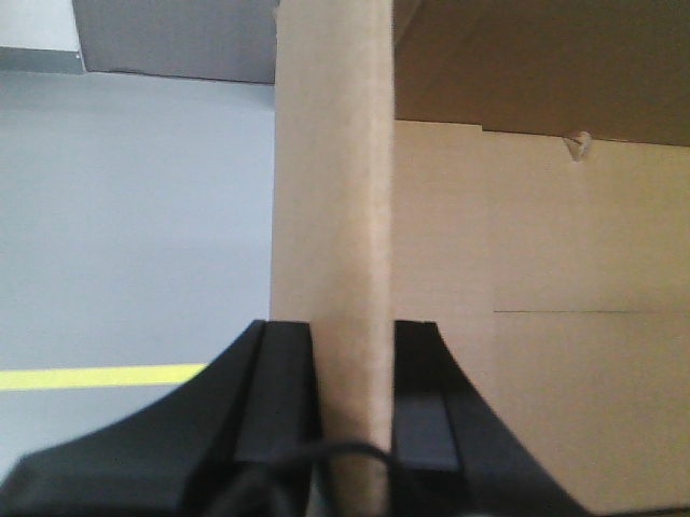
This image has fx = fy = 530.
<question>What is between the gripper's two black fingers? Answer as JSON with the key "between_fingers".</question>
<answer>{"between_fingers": "the edge of a brown cardboard wall"}</answer>
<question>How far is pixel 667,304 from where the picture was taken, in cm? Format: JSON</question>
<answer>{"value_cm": 36.5}</answer>
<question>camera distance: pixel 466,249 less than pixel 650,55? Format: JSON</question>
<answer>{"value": false}</answer>
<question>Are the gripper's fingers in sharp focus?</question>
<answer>No, the fingers look soft and blurry.</answer>
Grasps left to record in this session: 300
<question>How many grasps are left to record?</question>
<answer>There are 300 grasps left to record.</answer>
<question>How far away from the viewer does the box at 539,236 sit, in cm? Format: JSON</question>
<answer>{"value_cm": 35.3}</answer>
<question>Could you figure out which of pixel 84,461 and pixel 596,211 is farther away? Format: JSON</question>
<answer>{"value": "pixel 596,211"}</answer>
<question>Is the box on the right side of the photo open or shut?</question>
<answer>Open at the top</answer>
